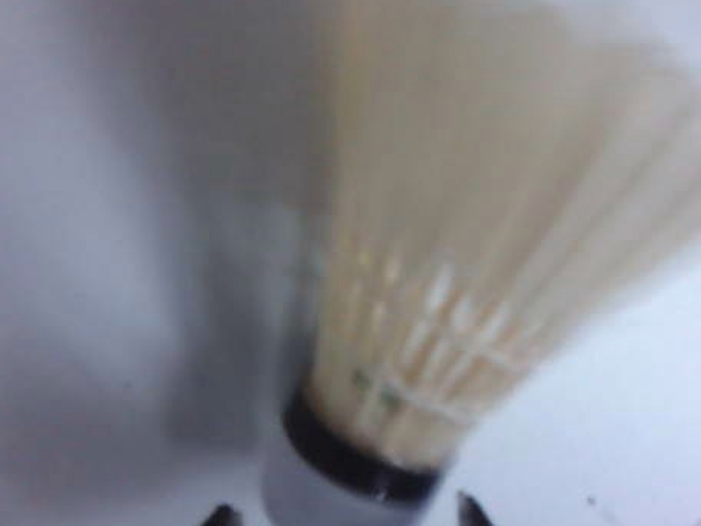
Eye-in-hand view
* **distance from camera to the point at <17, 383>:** 11 cm
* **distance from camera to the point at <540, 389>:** 13 cm
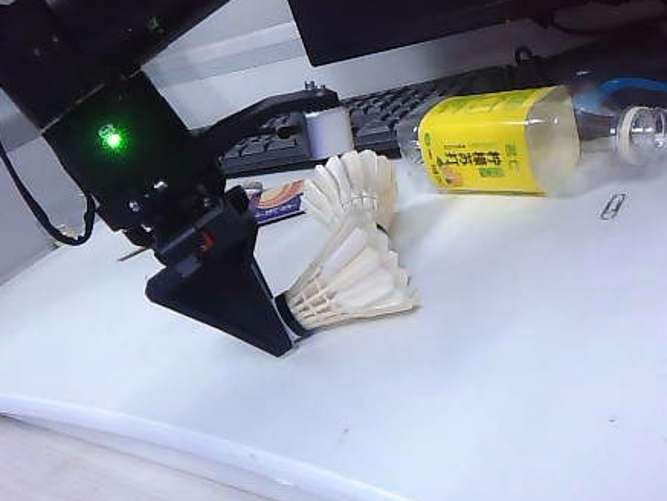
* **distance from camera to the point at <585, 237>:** 37 cm
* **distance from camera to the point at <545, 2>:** 48 cm
